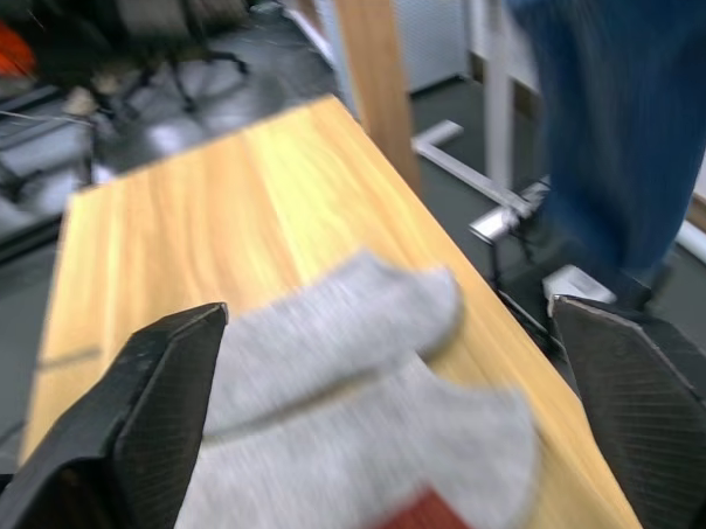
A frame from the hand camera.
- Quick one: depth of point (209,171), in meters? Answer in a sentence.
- Looking through the camera, point (209,171) is about 0.418 meters away.
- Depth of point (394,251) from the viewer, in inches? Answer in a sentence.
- From the lens, point (394,251) is about 11.5 inches away.
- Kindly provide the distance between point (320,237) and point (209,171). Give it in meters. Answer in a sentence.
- As the crow flies, point (320,237) to point (209,171) is 0.163 meters.
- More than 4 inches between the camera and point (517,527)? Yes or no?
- yes
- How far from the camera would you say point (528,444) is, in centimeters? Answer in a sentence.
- The estimated depth of point (528,444) from the camera is 19.2 centimeters.
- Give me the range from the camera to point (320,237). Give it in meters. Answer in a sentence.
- The range from the camera to point (320,237) is 0.319 meters.
